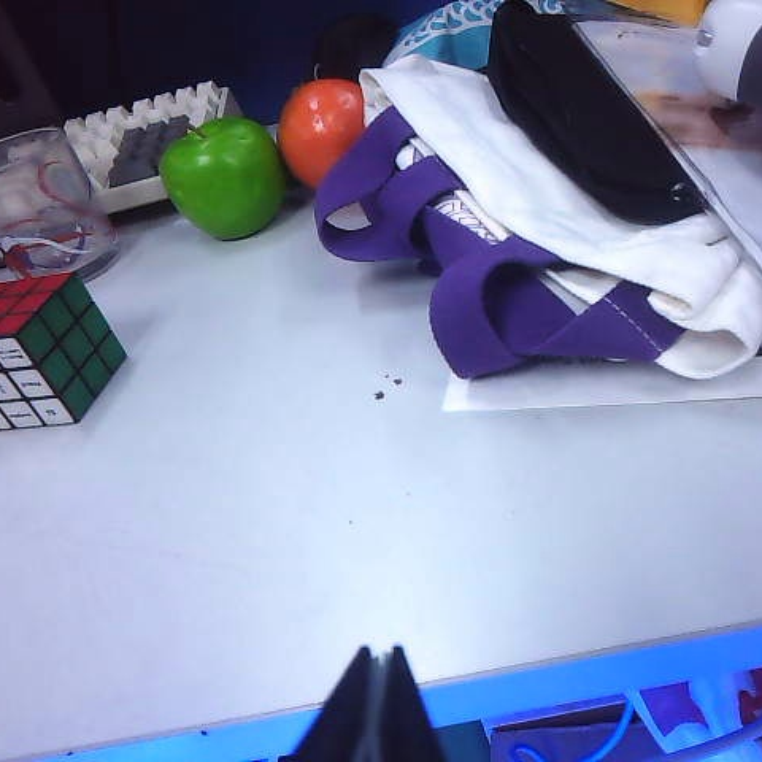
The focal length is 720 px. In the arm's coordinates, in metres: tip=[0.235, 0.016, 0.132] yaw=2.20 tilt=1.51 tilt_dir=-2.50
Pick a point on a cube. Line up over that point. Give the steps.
Cube: at (30, 348)
Going straight down, the gripper lands: below the image
Gap right in the image ≈ -0.210 m
Gap up in the image ≈ 0.228 m
Image right, in the arm's axes = (cos(yaw), sin(yaw)) = (cos(2.20), sin(2.20)) = (-0.589, 0.808)
Image up, in the arm's axes = (-sin(yaw), cos(yaw)) = (-0.808, -0.589)
Move = gap right × image right + gap up × image up = -0.210 × (-0.589, 0.808) + 0.228 × (-0.808, -0.589) = (-0.061, -0.304) m
Target = tip + move = (0.235, 0.016) + (-0.061, -0.304) = (0.174, -0.288) m
Distance to move = √((-0.061)² + (-0.304)²) = 0.310 m
Lined up already (within 0.02 m)? 0.310 ≥ 0.02, so no
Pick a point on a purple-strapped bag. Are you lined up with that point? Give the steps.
Purple-strapped bag: at (565, 238)
Going straight down, the gripper lands: below the image
Gap right in the image ≈ 0.043 m
Gap up in the image ≈ 0.234 m
Image right, in the arm's axes = (cos(yaw), sin(yaw)) = (cos(2.20), sin(2.20)) = (-0.589, 0.808)
Image up, in the arm's axes = (-sin(yaw), cos(yaw)) = (-0.808, -0.589)
Move = gap right × image right + gap up × image up = 0.043 × (-0.589, 0.808) + 0.234 × (-0.808, -0.589) = (-0.214, -0.103) m
Target = tip + move = (0.235, 0.016) + (-0.214, -0.103) = (0.021, -0.087) m
Distance to move = √((-0.214)² + (-0.103)²) = 0.237 m
Lined up (within 0.02 m)? 0.237 ≥ 0.02, so no
